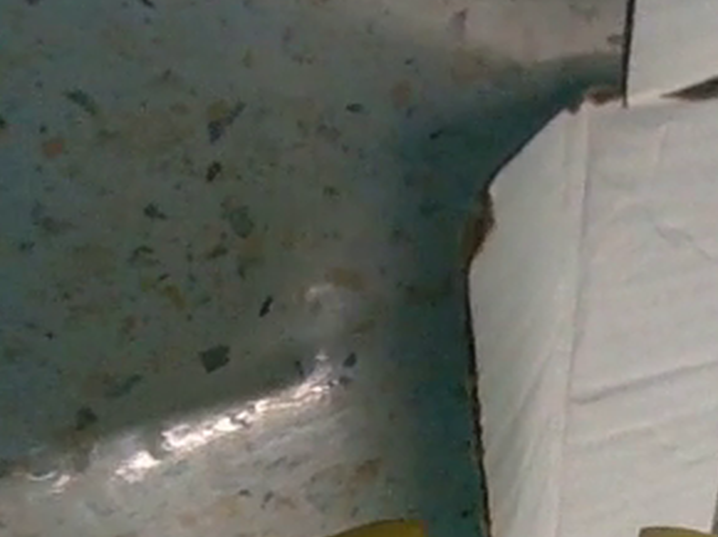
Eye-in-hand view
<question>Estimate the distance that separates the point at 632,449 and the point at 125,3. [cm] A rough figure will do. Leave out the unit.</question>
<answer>9</answer>
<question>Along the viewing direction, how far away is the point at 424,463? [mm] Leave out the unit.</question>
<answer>117</answer>
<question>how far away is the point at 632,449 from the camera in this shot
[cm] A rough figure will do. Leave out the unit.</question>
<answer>13</answer>
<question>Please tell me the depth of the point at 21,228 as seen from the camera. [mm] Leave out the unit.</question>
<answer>89</answer>
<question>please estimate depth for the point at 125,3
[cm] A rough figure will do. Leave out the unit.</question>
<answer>8</answer>
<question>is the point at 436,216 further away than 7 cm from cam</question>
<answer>Yes.</answer>
